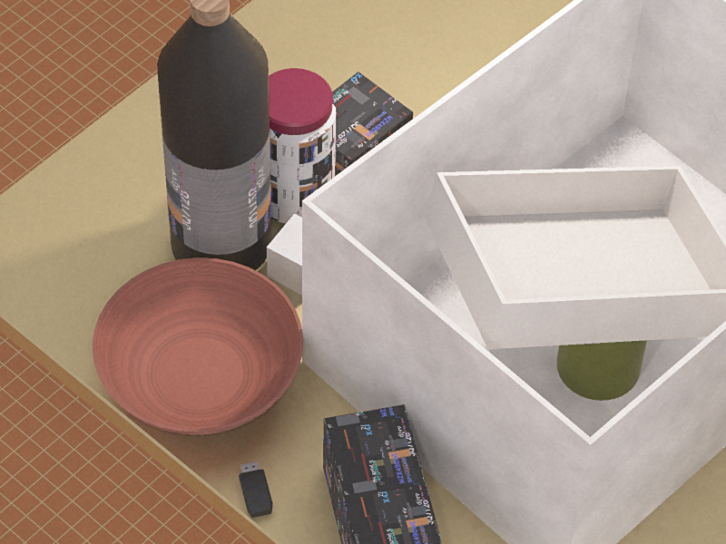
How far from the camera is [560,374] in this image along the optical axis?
75.75 inches

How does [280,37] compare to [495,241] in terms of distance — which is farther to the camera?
[280,37]

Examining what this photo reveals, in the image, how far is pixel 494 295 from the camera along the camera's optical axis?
5.692 ft

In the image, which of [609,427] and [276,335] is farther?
[276,335]

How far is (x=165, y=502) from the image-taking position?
275.8 cm

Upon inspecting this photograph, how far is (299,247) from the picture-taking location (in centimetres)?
195.1

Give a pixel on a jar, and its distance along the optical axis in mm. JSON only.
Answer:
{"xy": [299, 139], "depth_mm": 1921}

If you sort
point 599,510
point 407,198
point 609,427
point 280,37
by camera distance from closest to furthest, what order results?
point 609,427
point 599,510
point 407,198
point 280,37

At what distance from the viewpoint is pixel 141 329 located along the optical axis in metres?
1.93

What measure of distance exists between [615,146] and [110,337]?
49.9 cm

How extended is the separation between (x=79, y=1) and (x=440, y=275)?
138.5 cm

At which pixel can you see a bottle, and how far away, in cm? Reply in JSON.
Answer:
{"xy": [216, 138], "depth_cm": 182.3}

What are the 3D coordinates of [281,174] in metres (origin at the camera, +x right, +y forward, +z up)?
(-0.069, 1.958, 0.083)

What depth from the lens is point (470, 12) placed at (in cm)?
217.2

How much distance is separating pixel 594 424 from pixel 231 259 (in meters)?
0.34

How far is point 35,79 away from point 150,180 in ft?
3.76

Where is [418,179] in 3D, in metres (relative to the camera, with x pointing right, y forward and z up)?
(0.045, 1.870, 0.076)

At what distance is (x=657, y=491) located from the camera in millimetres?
1831

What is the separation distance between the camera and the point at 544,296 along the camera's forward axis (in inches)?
71.17
